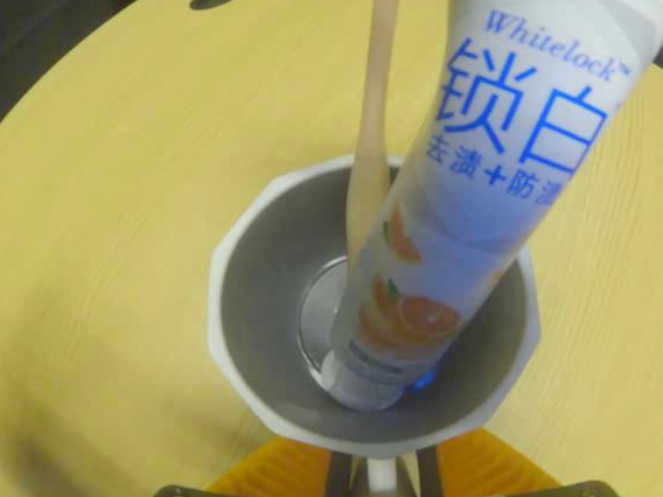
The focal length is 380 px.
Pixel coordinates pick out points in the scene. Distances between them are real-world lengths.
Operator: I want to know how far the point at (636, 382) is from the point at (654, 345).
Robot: 30 millimetres
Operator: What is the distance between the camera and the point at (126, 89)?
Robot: 268 millimetres
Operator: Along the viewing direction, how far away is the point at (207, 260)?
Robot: 217 millimetres
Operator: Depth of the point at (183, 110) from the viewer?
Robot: 253 millimetres
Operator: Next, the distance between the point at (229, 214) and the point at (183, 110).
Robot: 112 millimetres
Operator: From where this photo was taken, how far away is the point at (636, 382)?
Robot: 161 millimetres
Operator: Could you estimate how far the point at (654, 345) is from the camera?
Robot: 166 millimetres
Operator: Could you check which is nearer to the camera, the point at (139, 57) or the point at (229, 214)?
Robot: The point at (229, 214)
